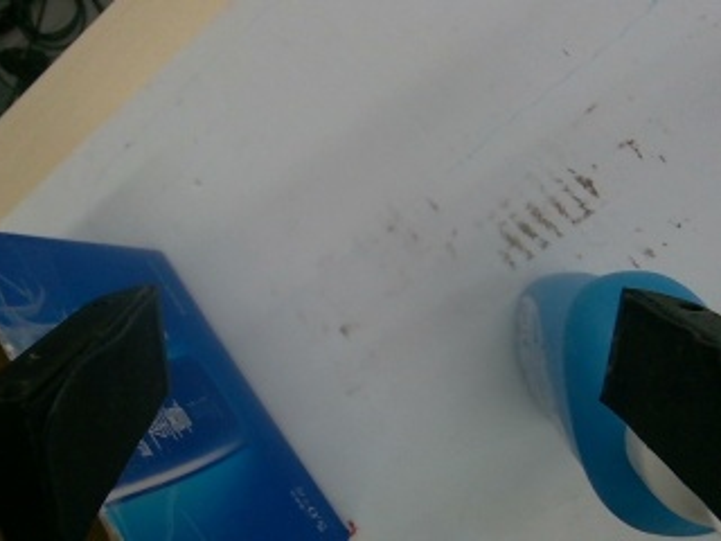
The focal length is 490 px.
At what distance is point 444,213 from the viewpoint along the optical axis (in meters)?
0.327

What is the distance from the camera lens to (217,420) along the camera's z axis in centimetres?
28.4

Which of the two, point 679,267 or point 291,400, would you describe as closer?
point 679,267

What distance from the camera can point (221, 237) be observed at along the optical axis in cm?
35.5

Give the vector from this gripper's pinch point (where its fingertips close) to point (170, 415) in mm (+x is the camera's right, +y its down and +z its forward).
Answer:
(-104, 70, 136)

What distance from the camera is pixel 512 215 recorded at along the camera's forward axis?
319mm

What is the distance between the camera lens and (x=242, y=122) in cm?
35.5

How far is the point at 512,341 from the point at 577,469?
8.7 centimetres

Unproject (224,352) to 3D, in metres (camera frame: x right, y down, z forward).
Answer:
(-0.097, 0.059, 0.342)

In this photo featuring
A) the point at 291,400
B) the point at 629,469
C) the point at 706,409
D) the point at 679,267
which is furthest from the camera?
the point at 291,400

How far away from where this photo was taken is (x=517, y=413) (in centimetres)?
31.5

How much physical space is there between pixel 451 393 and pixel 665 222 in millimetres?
167

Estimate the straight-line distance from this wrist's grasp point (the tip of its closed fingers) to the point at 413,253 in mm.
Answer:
220

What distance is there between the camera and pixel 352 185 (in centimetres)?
33.9

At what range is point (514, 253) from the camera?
1.044 feet

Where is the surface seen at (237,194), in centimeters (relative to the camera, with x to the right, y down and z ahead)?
(-9.1, -5.5, 35.4)

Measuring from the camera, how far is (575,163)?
0.313 meters

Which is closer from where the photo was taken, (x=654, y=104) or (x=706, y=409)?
(x=706, y=409)

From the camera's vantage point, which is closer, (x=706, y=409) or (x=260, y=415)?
(x=706, y=409)

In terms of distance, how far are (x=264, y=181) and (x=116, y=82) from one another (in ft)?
0.547

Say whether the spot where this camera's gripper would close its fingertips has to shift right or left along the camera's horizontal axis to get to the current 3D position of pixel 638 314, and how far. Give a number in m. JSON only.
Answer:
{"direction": "right", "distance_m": 0.045}

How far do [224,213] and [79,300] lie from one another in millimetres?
132

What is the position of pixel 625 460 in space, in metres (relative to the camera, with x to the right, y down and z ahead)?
(0.080, 0.058, 0.153)

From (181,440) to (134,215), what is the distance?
198 mm

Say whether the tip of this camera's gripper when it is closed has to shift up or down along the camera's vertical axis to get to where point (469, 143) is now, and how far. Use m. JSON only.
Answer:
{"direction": "up", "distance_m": 0.090}

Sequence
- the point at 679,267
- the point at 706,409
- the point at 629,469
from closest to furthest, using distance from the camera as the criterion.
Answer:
1. the point at 706,409
2. the point at 629,469
3. the point at 679,267

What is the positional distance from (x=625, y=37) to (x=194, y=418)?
1.132ft
